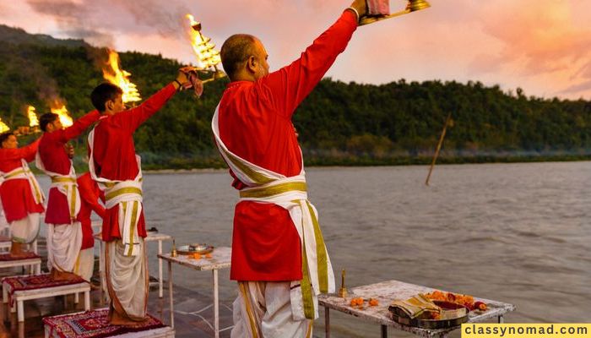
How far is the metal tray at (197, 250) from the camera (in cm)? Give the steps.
Opposite edges: (176, 250), (214, 249)
Real size ~ 36.9 cm
Size in pixels = sqrt((214 - 176)**2 + (250 - 249)**2) = 38 px
Focal length ~ 580 px
Depth = focal length * real size / size in pixels = 580 * 36.9 / 38 = 563.2 cm
